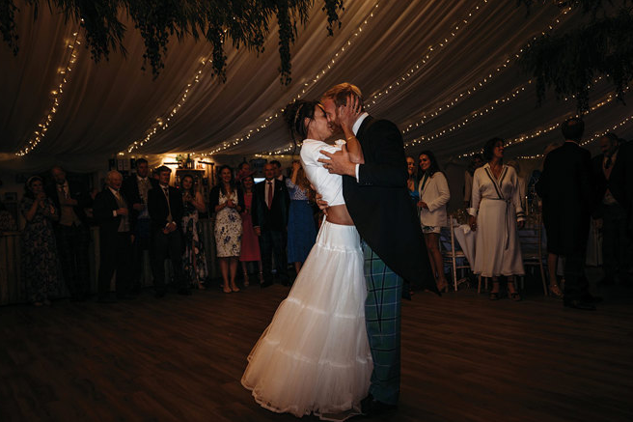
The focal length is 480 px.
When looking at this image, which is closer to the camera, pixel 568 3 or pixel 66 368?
pixel 66 368

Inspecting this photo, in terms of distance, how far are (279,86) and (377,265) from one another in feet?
18.4

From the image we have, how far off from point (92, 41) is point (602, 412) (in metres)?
3.21

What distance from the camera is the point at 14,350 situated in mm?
3548

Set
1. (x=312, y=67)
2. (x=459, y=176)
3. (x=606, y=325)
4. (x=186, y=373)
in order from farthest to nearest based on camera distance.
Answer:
(x=459, y=176) → (x=312, y=67) → (x=606, y=325) → (x=186, y=373)

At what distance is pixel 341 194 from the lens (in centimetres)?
217

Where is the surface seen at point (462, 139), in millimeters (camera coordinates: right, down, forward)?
(3540, -1728, 11465)

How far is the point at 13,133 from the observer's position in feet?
27.7

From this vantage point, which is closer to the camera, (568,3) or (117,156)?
(568,3)

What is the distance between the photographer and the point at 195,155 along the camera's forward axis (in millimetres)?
12093

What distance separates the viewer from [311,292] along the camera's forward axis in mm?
2137

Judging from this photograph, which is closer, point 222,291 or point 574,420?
point 574,420

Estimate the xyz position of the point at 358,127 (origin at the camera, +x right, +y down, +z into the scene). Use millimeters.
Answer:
(188, -371, 2125)

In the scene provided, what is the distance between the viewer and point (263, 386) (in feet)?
7.01

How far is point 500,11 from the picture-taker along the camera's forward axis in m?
5.64

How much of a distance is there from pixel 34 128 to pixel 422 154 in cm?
666

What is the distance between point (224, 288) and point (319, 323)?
4202 mm

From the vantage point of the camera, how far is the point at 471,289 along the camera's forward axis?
5.44m

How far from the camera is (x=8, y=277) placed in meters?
5.65

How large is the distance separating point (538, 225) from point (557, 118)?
637 centimetres

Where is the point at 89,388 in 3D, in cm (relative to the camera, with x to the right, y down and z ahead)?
(-125, 98, 262)

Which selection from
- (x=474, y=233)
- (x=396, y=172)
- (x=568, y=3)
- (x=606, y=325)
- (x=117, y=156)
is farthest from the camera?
(x=117, y=156)

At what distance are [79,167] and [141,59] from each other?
5991 millimetres
